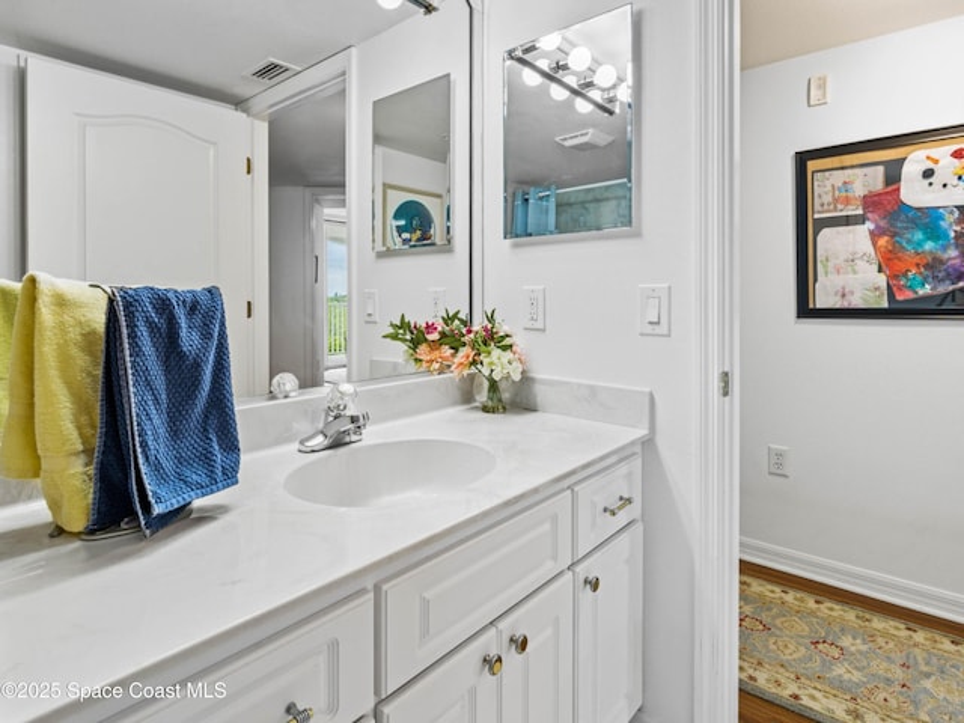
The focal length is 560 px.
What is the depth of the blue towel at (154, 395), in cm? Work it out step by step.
Endpoints: (167, 287), (153, 534)
True size ≈ 33.6 cm
Size in pixels = √((167 − 153)² + (534 − 287)²) = 247 px
Distance from the camera = focal length × true size ÷ size in pixels = 560 × 33.6 ÷ 247 = 76.2 cm
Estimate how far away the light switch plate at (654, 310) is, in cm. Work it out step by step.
Endpoints: (655, 284), (655, 336)
True size ≈ 12.6 cm
Size in pixels = 336 − 284 = 52 px
Distance from the camera = focal length × true size ÷ size in pixels = 560 × 12.6 ÷ 52 = 135.7 cm
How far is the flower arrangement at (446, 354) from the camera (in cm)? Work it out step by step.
Endpoints: (386, 329), (506, 406)
True size ≈ 39.7 cm
Size in pixels = √((506 − 386)² + (406 − 329)²) = 143 px
Distance from the camera = focal length × true size ÷ size in pixels = 560 × 39.7 ÷ 143 = 155.5 cm
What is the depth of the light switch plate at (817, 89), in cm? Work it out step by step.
Endpoints: (817, 75), (817, 106)
True size ≈ 12.5 cm
Size in pixels = 106 − 75 = 31 px
Distance from the camera = focal length × true size ÷ size in pixels = 560 × 12.5 ÷ 31 = 225.8 cm
